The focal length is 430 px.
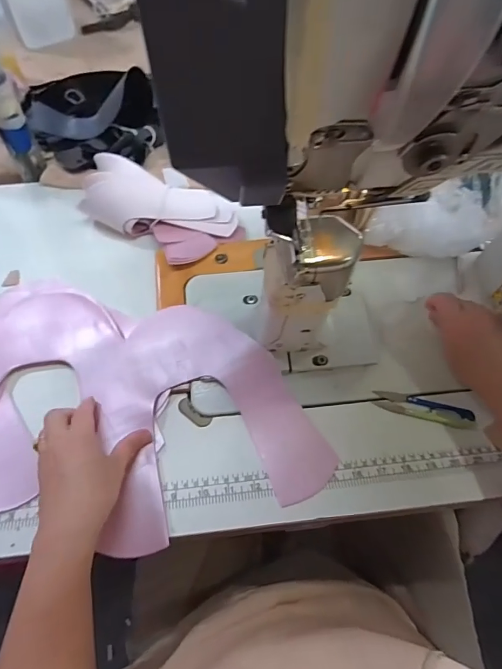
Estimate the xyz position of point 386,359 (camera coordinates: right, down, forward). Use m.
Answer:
(0.154, 0.028, 0.485)

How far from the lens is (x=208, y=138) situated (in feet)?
0.64

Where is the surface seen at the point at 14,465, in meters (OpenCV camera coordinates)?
(-0.238, 0.133, 0.432)

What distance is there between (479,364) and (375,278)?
0.516 ft

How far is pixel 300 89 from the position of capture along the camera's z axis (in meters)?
0.18

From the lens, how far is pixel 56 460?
377mm

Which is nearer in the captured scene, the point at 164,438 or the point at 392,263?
the point at 164,438

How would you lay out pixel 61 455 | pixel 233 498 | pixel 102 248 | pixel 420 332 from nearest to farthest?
pixel 61 455, pixel 233 498, pixel 420 332, pixel 102 248

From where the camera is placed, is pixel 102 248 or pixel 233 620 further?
pixel 102 248

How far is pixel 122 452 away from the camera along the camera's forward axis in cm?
40.5

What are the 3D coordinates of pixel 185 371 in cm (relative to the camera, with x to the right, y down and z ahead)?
(-7.3, 4.1, 47.8)

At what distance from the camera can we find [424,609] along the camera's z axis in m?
0.50

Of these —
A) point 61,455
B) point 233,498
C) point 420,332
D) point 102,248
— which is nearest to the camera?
point 61,455

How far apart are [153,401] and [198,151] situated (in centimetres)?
31.3

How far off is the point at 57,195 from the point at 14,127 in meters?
0.10

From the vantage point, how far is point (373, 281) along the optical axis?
1.707 feet

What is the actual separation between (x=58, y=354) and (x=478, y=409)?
46.8cm

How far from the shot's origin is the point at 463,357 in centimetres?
43.8

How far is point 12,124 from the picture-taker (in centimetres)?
59.1

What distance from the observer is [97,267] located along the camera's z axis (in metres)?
0.57

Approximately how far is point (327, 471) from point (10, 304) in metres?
0.43

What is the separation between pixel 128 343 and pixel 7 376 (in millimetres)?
135

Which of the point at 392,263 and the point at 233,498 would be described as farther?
the point at 392,263
